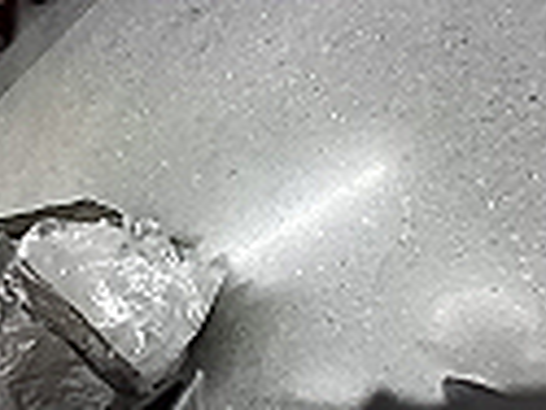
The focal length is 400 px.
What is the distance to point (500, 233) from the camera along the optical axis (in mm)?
377

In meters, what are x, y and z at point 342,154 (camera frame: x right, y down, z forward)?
(0.084, -0.061, 0.477)

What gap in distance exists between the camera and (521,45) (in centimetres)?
41.4

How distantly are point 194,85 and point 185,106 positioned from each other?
1.52 inches

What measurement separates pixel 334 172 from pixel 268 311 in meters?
0.184

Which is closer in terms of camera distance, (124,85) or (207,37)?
(207,37)

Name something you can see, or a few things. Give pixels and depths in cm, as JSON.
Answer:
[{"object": "speckled grey floor", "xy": [373, 76], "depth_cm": 48.7}]

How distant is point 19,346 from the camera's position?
0.339 m

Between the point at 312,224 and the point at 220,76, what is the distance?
0.962ft

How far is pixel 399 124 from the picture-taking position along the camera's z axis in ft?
1.489

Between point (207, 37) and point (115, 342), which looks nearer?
point (115, 342)

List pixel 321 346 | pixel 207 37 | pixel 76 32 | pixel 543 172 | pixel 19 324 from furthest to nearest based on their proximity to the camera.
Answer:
pixel 76 32
pixel 207 37
pixel 321 346
pixel 543 172
pixel 19 324

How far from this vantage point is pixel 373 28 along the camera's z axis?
1.657 feet

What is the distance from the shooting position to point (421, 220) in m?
0.414

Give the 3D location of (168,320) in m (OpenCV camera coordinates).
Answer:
(-0.100, 0.111, 0.375)

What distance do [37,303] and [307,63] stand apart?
1.397ft

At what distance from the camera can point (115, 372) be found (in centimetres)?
35.7

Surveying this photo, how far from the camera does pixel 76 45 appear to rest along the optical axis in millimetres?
844
